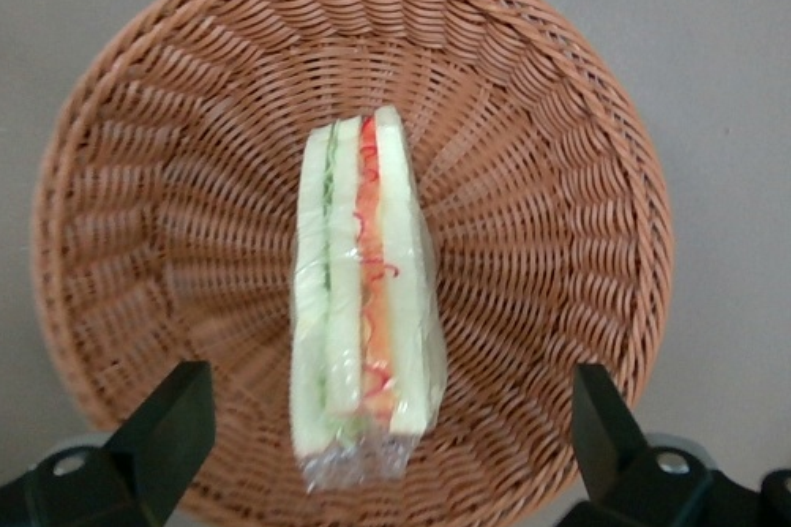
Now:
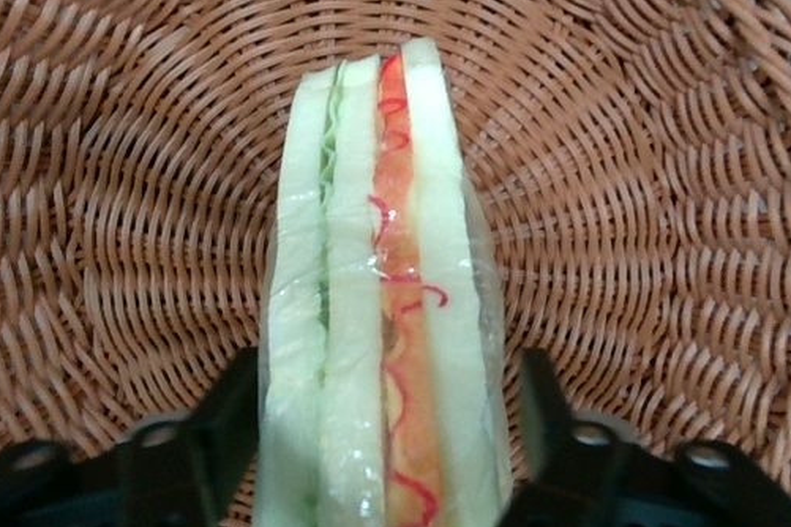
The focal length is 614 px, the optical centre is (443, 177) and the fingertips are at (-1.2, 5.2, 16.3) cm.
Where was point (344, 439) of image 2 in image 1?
[339, 348]
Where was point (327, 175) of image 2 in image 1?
[328, 199]
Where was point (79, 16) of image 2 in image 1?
[164, 96]
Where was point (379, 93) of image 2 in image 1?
[361, 143]
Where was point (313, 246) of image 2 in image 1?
[320, 243]
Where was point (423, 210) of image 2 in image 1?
[386, 220]
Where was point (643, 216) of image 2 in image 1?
[545, 218]
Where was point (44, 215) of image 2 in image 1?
[139, 227]
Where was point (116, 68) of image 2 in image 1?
[184, 125]
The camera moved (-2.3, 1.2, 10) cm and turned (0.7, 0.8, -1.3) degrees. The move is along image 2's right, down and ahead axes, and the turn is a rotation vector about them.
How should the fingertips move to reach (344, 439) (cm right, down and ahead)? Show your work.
In image 1: (339, 348)
Lens distortion: small
With the camera's turn undone = (339, 348) rotated by (-0.7, -0.8, 1.3) degrees = (326, 354)
Shift in y = 354 − 439 = -85 px
Pixels from centre = 354 − 177 = 177 px
Depth = (focal length × move down − pixels from centre × move ahead) / shift = (614 × 1.2 − 177 × 10) / (-85) = (736.8 − 1770) / (-85) = -1033.2 / (-85) = 12.2 cm
Right of the camera = (x − centre x) × depth / focal length = (344 − 443) × 12.2 / 614 = -2.0 cm
Down from the camera = (y − centre y) × depth / focal length = (439 − 177) × 12.2 / 614 = 5.2 cm
Offset = (right, down, depth) − fingertips = (-2.0, 5.2, 12.2) − (-1.2, 5.2, 16.3) = (-0.8, 0.0, -4.1) cm
Would closing now pinch that exact spot? maybe
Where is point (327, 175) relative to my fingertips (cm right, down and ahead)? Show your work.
In image 1: (328, 199)
Lens distortion: small
With the camera's turn undone = (328, 199) rotated by (-0.7, -0.8, 1.3) degrees = (318, 204)
Shift in y = 204 − 175 = 29 px
Pixels from centre = 204 − 177 = 27 px
Depth = (focal length × move down − pixels from centre × move ahead) / shift = (614 × 1.2 − 27 × 10) / 29 = (736.8 − 270) / 29 = 466.8 / 29 = 16.1 cm
Right of the camera = (x − centre x) × depth / focal length = (327 − 443) × 16.1 / 614 = -3.0 cm
Down from the camera = (y − centre y) × depth / focal length = (175 − 177) × 16.1 / 614 = -0.1 cm
Offset = (right, down, depth) − fingertips = (-3.0, -0.1, 16.1) − (-1.2, 5.2, 16.3) = (-1.8, -5.3, -0.2) cm
Would closing now pinch that exact spot? no
